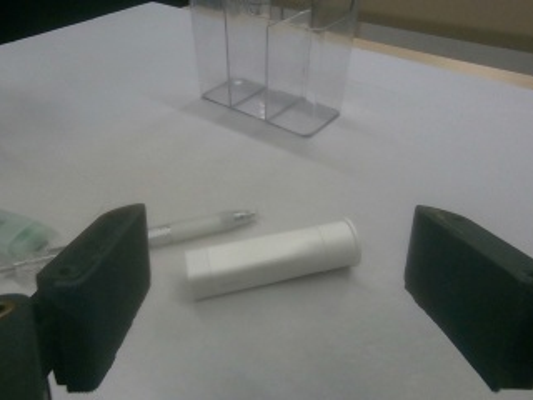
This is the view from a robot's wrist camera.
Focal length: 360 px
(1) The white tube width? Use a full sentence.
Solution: The white tube measures 0.9 inches across.
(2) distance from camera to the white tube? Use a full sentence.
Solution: The depth of the white tube is 7.1 inches.
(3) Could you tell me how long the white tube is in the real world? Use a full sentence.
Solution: Judging from the image, the white tube is about 3.5 inches long.
